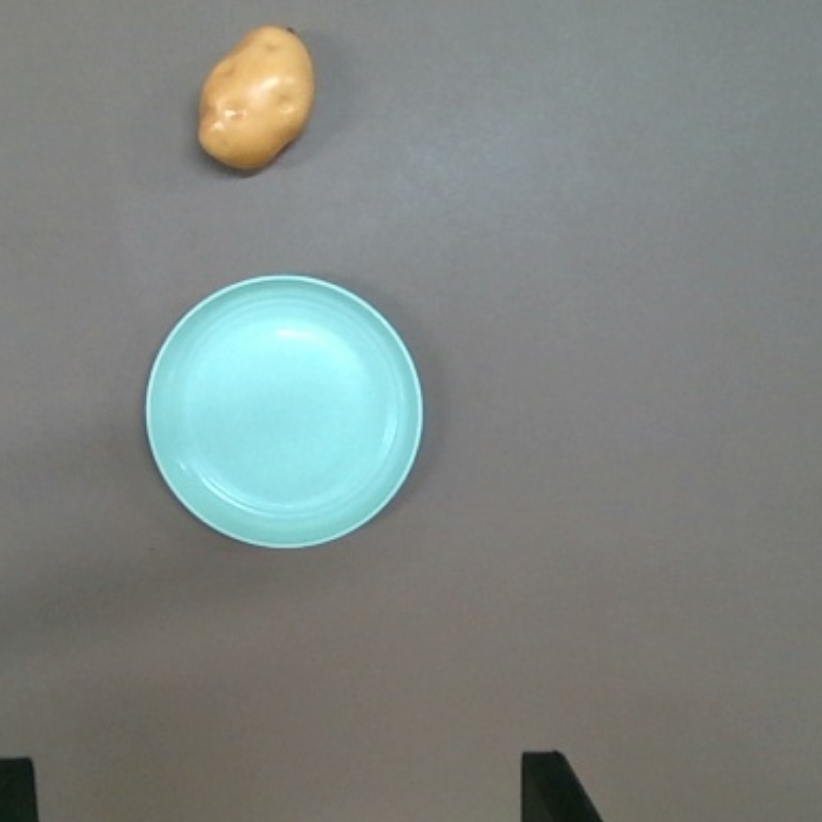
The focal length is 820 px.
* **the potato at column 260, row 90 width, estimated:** 90 millimetres
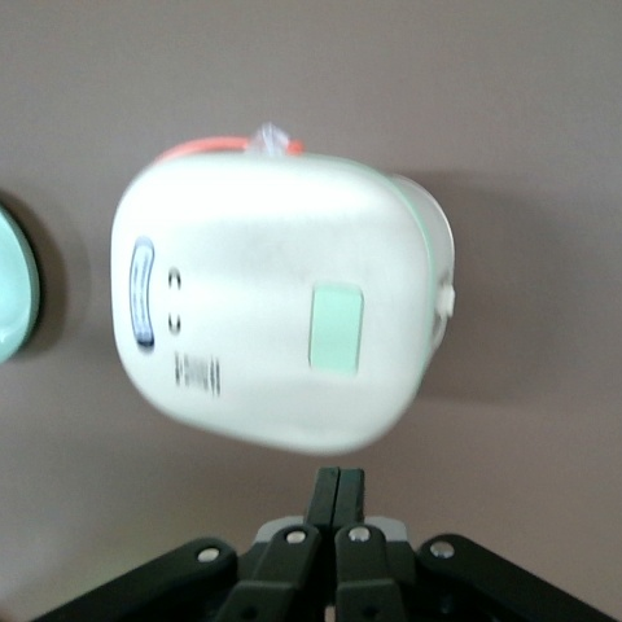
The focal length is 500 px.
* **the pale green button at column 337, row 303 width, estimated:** 25 millimetres
